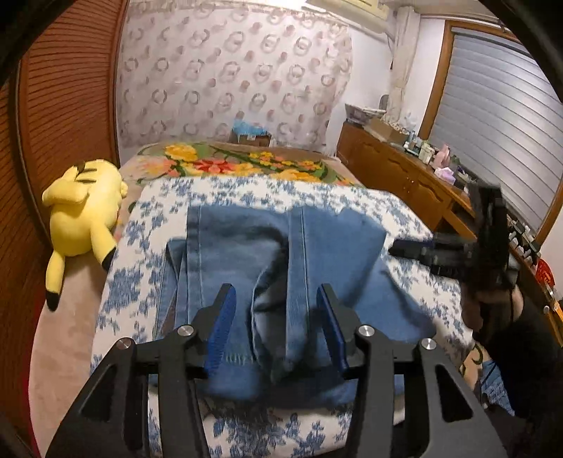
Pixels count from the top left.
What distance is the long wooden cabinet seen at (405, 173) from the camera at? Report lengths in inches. 57.2 in.
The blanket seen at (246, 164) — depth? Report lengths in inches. 47.4 in.
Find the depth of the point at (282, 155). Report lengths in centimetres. 143.9 cm.
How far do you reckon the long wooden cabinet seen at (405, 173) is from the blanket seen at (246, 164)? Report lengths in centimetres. 121.9 cm.
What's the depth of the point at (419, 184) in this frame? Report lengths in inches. 52.5 in.
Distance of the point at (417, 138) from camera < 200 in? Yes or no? Yes.
